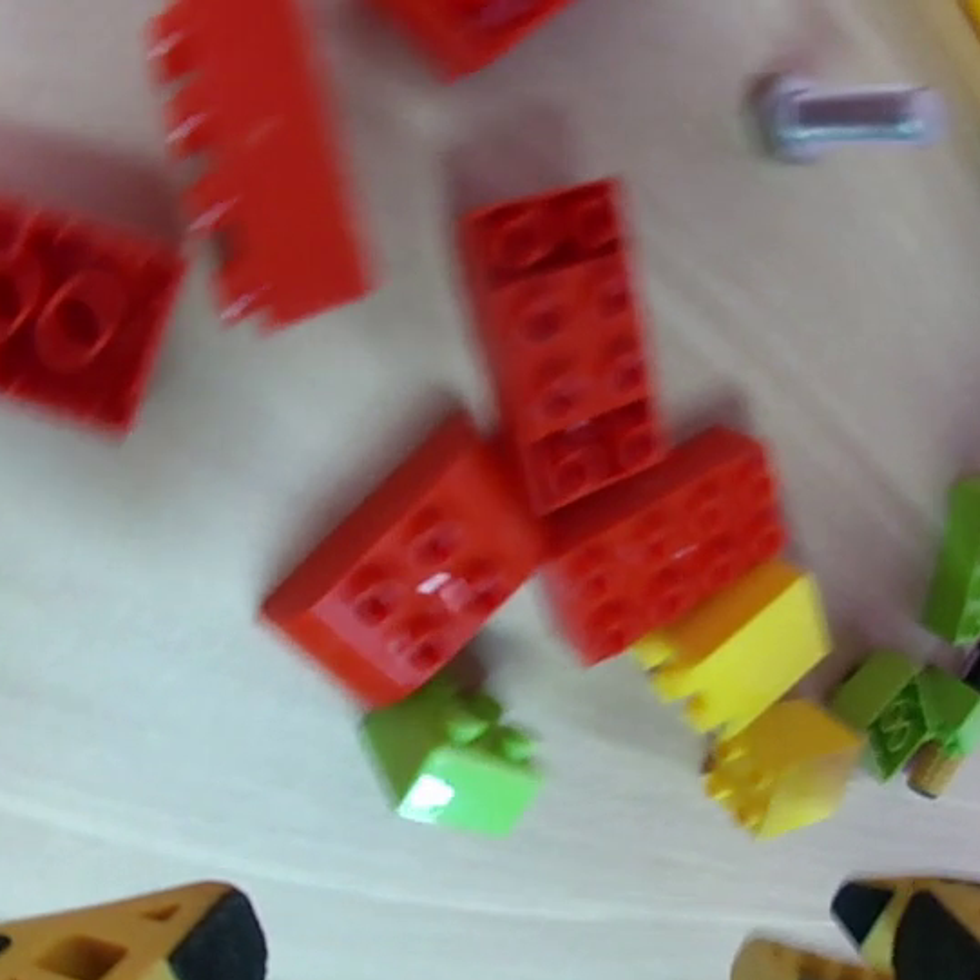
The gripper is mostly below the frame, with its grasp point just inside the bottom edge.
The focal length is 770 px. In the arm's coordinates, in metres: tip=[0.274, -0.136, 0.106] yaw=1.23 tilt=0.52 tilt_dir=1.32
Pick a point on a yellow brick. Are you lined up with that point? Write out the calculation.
Yellow brick: pixel (730, 660)
Going straight down, the gripper lands at: (390, 660)
Gap right in the picture: about 0.082 m
Gap up in the picture: about -0.018 m
Picture right, in the arm's axes = (cos(yaw), sin(yaw)) = (cos(1.23), sin(1.23)) = (0.334, 0.942)
Picture up, in the arm's axes = (-sin(yaw), cos(yaw)) = (-0.942, 0.334)
Move = gap right * picture right + gap up * picture up = 0.082 * (0.334, 0.942) + (-0.018) * (-0.942, 0.334) = (0.044, 0.071) m
Goal = tip + move = (0.274, -0.136) + (0.044, 0.071) = (0.318, -0.065) m
Distance to move = sqrt(0.044^2 + 0.071^2) = 0.084 m
Lined up (within 0.02 m)? 0.084 >= 0.02, so no
